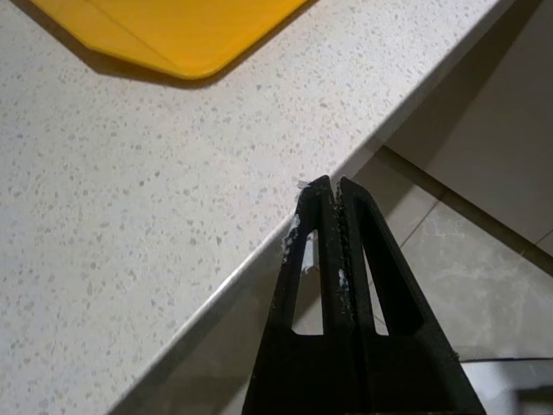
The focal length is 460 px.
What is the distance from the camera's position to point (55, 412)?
23.4cm

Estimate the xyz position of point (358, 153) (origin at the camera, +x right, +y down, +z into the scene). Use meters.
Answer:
(0.055, -0.036, 0.301)

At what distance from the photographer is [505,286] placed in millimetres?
1103

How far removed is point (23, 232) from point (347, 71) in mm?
239

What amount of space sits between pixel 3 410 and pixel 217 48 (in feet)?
0.859

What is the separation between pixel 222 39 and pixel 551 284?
1090 millimetres

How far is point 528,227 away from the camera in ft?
3.346

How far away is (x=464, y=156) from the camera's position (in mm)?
1021

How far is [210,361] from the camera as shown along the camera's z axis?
1.088m

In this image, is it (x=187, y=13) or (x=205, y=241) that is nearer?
(x=205, y=241)

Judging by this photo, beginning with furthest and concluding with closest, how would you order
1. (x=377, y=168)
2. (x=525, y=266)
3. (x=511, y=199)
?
1. (x=377, y=168)
2. (x=525, y=266)
3. (x=511, y=199)

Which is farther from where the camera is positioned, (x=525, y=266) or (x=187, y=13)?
(x=525, y=266)

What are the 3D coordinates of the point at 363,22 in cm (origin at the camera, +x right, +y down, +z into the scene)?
(6.7, -14.2, 34.9)

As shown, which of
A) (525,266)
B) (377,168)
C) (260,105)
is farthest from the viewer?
(377,168)

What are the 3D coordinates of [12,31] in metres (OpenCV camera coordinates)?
(-0.205, -0.137, 0.362)

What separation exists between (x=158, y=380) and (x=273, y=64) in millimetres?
225

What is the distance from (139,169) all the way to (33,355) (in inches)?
4.85

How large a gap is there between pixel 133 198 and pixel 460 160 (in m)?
0.916

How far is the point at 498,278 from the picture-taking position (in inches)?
43.87

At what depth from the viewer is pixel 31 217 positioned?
286 mm

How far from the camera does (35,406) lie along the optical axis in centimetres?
23.6

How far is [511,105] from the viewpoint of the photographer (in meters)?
0.819

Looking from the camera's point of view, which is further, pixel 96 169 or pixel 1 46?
pixel 1 46
